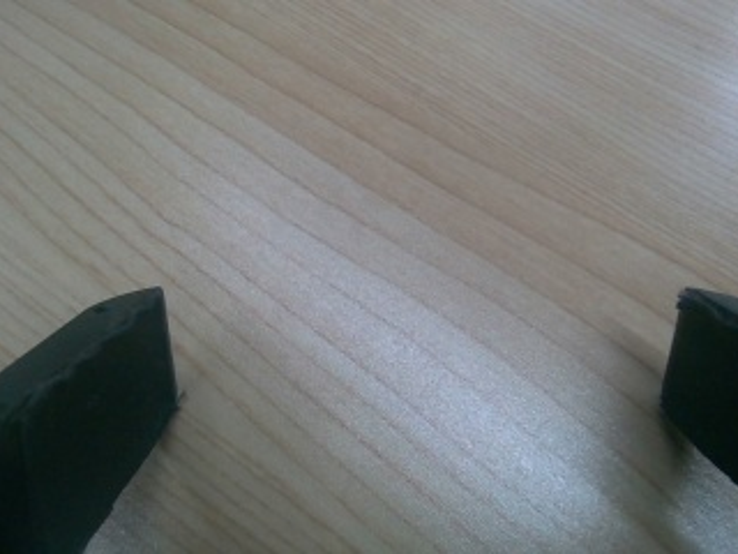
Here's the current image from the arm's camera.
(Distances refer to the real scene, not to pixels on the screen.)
Query: How far is the spot at pixel (462, 442) located from the spot at pixel (190, 271)? Reply in plain English.
Result: Somewhere around 66 millimeters.
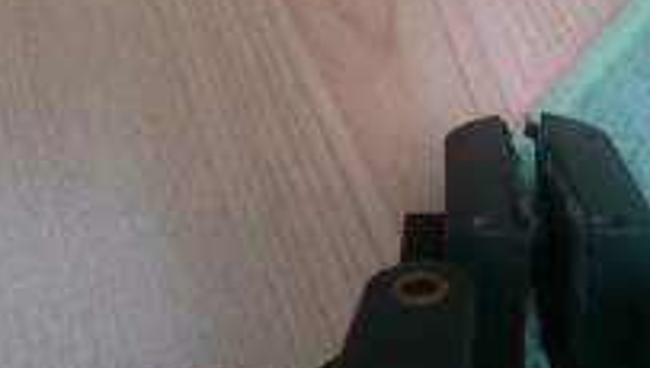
Query: How far is the spot at pixel (389, 88) located from the spot at pixel (113, 161)? Reply in plain English.
Result: Somewhere around 49 millimeters.
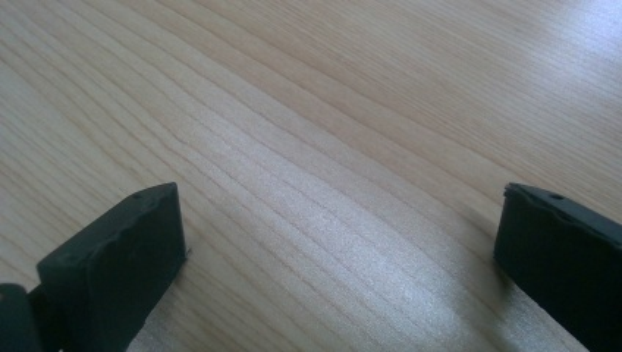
Query: How far is the spot at pixel (481, 213) located from the spot at pixel (298, 219)? Reply in plain English.
Result: Somewhere around 58 millimeters.
